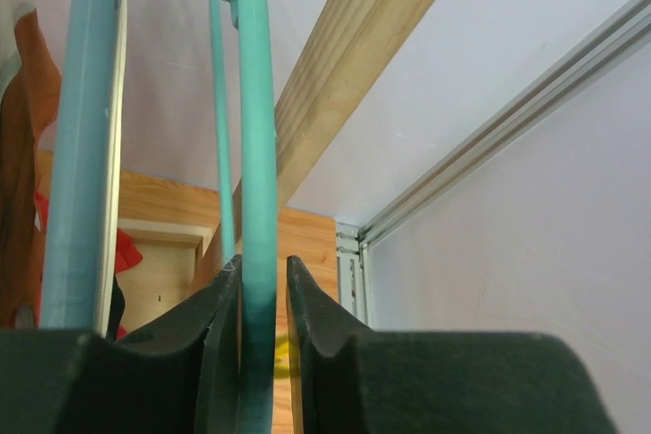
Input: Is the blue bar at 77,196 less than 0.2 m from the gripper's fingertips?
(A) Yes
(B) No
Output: A
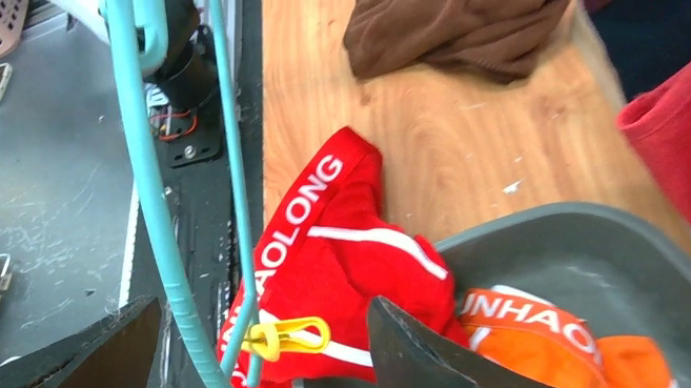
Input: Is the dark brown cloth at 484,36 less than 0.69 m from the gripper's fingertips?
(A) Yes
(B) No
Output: A
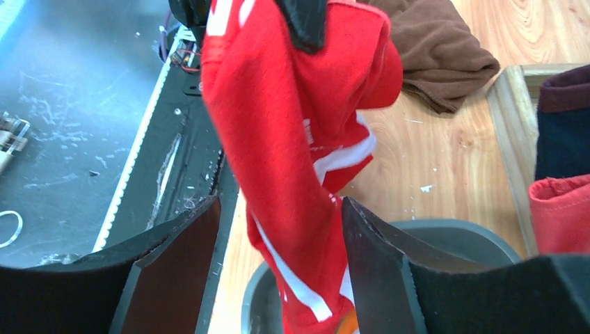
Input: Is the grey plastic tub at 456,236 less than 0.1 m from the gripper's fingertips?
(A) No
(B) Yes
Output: A
